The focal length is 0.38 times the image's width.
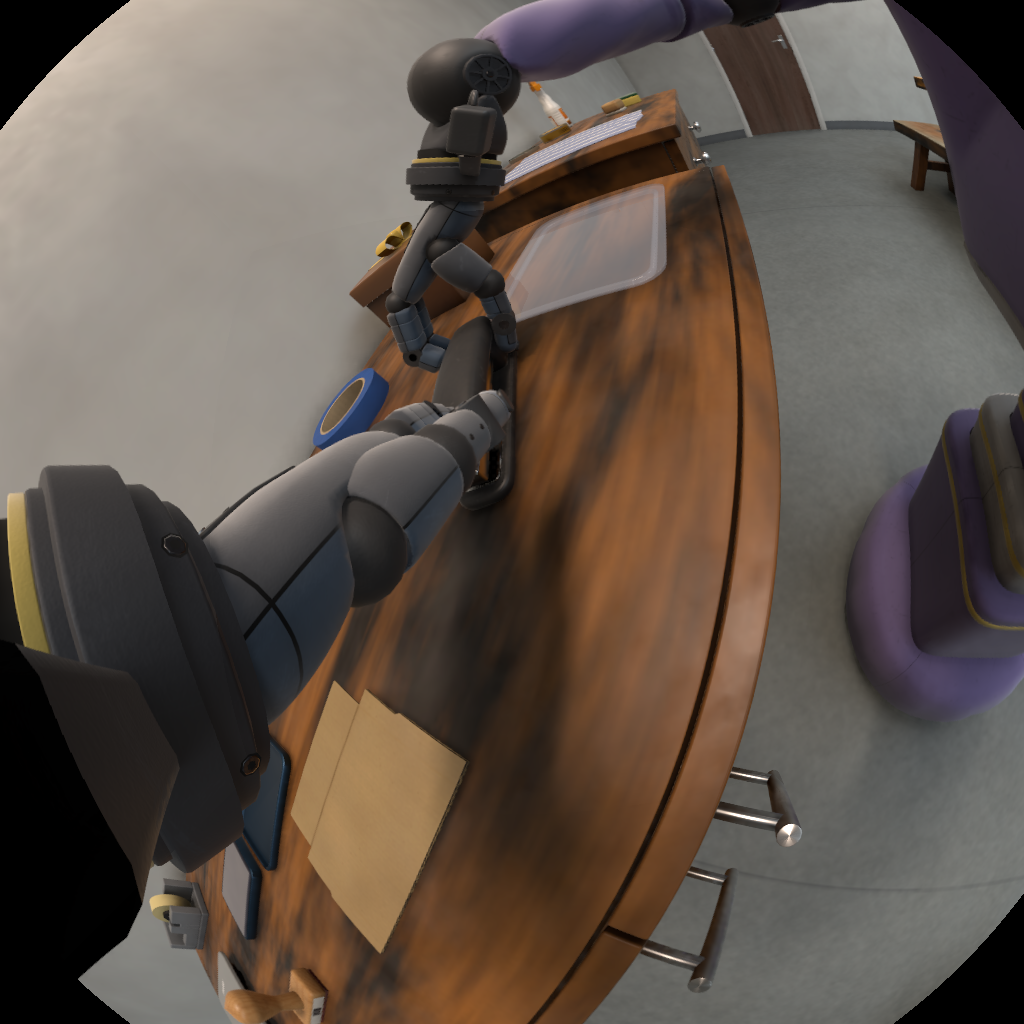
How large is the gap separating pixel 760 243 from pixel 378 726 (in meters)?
2.253

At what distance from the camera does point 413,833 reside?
13.7cm

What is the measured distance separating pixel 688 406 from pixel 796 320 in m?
1.460

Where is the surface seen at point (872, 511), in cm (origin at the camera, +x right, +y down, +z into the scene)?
(79.4, -0.1, 58.4)

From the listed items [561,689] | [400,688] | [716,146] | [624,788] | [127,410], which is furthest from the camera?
[716,146]

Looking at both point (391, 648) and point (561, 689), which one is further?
point (391, 648)

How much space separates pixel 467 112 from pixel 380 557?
0.606 ft

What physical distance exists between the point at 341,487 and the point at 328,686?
0.724ft

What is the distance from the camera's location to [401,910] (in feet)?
0.372

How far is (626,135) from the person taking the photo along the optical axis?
1.094ft

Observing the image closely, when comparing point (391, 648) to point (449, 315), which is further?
point (449, 315)

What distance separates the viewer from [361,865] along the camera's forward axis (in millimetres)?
138

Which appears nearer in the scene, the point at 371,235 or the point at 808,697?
the point at 371,235

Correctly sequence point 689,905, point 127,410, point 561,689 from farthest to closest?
point 689,905
point 127,410
point 561,689

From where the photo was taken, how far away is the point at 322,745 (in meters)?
0.201

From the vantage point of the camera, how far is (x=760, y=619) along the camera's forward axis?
113 mm

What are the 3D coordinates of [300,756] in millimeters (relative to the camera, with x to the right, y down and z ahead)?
(-154, 178, 211)

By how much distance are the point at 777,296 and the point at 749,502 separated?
1.642 metres

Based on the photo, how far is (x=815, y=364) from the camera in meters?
0.930

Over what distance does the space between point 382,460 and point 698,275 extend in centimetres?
25.4

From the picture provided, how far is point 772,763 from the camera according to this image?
58.6 cm

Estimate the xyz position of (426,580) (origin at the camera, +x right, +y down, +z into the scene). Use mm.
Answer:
(-50, 40, 218)

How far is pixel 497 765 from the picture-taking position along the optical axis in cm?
13.9
